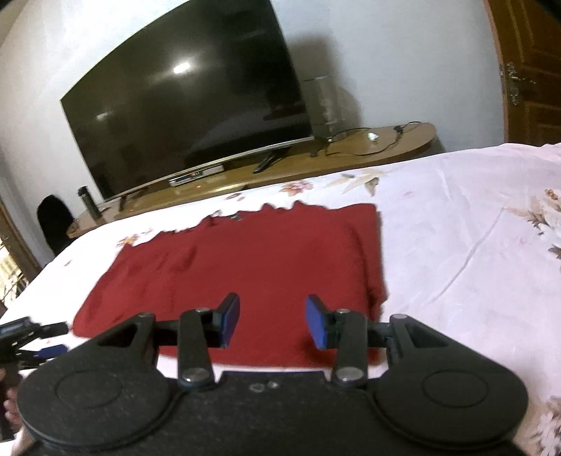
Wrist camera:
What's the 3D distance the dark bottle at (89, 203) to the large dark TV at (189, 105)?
798 mm
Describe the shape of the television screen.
The television screen is a wide, flat rectangle.
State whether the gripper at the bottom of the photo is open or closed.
It is open.
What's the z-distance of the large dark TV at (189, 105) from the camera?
881 mm
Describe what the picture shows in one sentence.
A black gripper is held over a bed with a white floral cover and a folded red cloth on it, with a large dark television on a wooden stand behind.
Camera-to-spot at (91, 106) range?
900 mm
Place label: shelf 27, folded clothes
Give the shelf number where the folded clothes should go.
The folded clothes should go on shelf 27.
